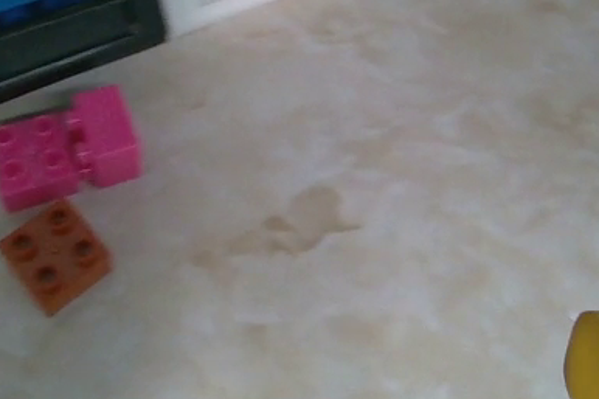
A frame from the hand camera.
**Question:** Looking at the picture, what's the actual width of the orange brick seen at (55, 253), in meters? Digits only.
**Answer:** 0.03

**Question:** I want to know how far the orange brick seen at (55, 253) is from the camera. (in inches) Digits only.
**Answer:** 9

